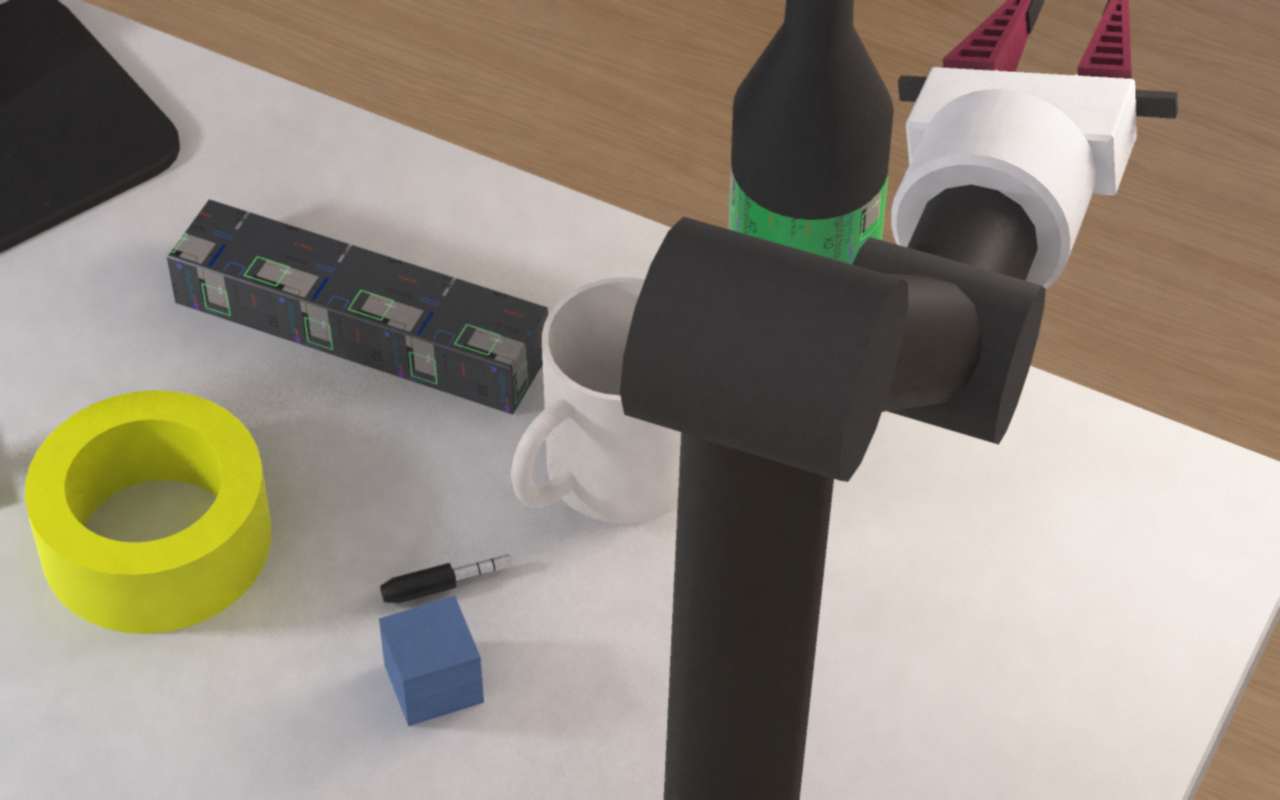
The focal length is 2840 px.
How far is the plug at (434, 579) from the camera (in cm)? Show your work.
True size: about 6.6 cm
Edges: (381, 594), (511, 559)
Size in pixels = sqrt((511 - 381)^2 + (594 - 559)^2) = 135 px
Depth = focal length * true size / size in pixels = 2840 * 6.6 / 135 = 138.8 cm
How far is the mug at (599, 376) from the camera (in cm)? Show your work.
True size: about 12.0 cm
Edges: (593, 518), (604, 279)
Size in pixels = sqrt((604 - 593)^2 + (518 - 279)^2) = 239 px
Depth = focal length * true size / size in pixels = 2840 * 12.0 / 239 = 142.6 cm
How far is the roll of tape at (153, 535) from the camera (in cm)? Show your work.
True size: about 12.3 cm
Edges: (125, 393), (173, 630)
Size in pixels = sqrt((173 - 125)^2 + (630 - 393)^2) = 242 px
Depth = focal length * true size / size in pixels = 2840 * 12.3 / 242 = 144.3 cm
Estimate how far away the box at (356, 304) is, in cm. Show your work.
True size: about 5.7 cm
Edges: (339, 356), (374, 252)
Size in pixels = sqrt((374 - 339)^2 + (356 - 252)^2) = 110 px
Depth = focal length * true size / size in pixels = 2840 * 5.7 / 110 = 147.2 cm
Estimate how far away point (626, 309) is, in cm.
140.7
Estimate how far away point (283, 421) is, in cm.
145.9
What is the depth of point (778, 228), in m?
1.35
